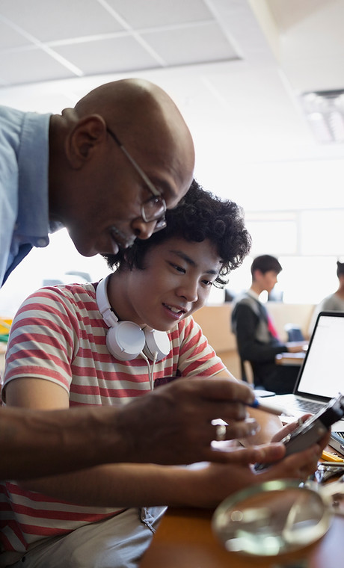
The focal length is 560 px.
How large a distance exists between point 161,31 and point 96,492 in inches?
144

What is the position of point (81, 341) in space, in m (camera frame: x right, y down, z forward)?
(-0.19, 0.12, 1.16)

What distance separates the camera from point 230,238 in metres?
1.39

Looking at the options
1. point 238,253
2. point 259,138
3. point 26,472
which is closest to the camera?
point 26,472

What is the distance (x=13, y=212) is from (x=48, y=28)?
3.44 m

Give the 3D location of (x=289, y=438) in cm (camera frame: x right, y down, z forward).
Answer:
(19, 25, 91)

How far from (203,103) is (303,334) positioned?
351 cm

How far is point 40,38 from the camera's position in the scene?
404 cm

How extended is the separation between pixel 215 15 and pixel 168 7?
309mm

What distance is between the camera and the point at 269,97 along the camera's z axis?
5152 mm

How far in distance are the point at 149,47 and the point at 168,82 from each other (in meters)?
0.69

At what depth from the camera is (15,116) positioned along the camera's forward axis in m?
1.03

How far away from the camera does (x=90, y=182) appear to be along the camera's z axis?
3.31 feet

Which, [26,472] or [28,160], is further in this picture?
[28,160]

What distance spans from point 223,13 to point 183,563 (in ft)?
11.8

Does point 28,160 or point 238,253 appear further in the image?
point 238,253

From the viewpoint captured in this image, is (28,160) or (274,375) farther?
(274,375)

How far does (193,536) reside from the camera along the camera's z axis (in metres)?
0.76

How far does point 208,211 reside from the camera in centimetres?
136

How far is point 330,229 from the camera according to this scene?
8.68 m

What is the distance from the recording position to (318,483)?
3.10 ft

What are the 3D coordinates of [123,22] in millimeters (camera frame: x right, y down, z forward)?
(-325, -1760, 3764)

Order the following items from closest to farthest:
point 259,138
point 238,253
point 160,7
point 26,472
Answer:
point 26,472
point 238,253
point 160,7
point 259,138
